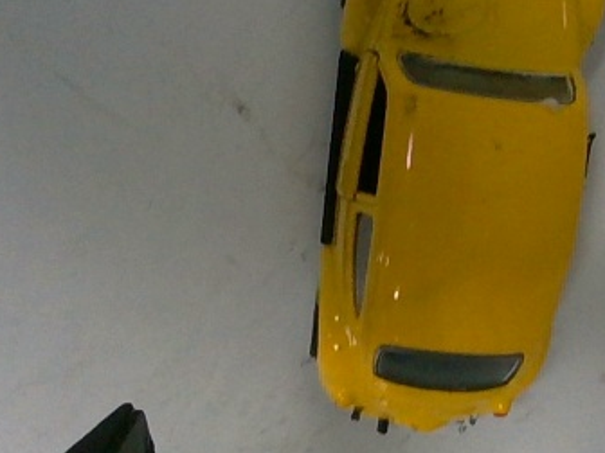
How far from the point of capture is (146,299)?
0.505ft

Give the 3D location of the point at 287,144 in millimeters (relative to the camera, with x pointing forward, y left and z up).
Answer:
(152, 3, 17)

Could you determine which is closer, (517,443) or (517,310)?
(517,310)

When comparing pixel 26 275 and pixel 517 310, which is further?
pixel 26 275

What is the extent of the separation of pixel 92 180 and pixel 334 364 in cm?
6.2

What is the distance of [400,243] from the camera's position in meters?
0.12

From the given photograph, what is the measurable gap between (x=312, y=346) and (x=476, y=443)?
4.7cm

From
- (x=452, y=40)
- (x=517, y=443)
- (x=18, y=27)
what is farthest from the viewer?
(x=517, y=443)

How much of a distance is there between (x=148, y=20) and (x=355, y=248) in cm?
6.3

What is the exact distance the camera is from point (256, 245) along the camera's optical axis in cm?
15.5

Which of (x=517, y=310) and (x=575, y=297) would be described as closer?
(x=517, y=310)

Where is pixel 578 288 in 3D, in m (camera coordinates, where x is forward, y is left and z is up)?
(0.163, -0.065, -0.015)

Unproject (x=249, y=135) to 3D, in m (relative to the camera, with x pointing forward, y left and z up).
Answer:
(0.151, 0.011, 0.019)

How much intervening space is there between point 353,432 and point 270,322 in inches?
1.29

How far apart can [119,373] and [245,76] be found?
0.07 m

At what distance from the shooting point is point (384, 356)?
124 mm

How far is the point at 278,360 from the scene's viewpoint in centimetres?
15.9

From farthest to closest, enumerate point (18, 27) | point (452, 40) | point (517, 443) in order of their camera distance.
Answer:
point (517, 443), point (18, 27), point (452, 40)

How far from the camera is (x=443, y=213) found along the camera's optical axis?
0.12 meters

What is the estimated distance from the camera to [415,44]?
121 millimetres

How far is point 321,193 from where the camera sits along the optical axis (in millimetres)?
154

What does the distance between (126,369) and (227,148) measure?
5.2 cm

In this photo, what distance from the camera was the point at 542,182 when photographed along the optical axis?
0.12m
